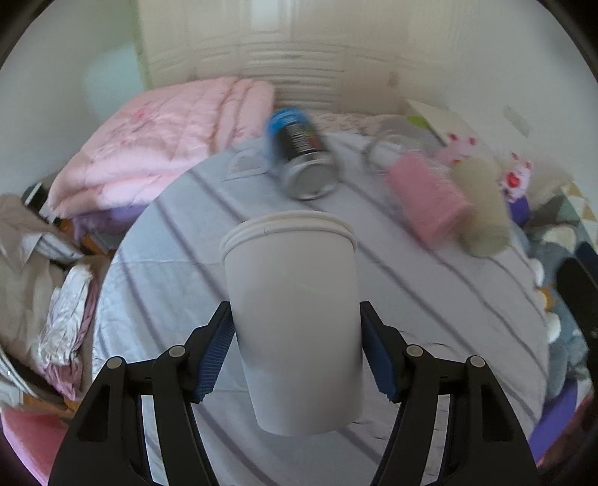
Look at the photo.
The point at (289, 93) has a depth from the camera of 149.8 cm.
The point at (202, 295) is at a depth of 17.6 cm.
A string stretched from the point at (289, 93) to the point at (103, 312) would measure 182.9 cm.
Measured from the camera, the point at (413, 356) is 6.7 cm away.
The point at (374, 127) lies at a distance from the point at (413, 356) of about 129.4 cm.
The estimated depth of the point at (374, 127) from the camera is 108.9 cm.
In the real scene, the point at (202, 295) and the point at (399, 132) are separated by 113.8 cm, point to point.
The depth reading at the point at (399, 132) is 94.3 cm.
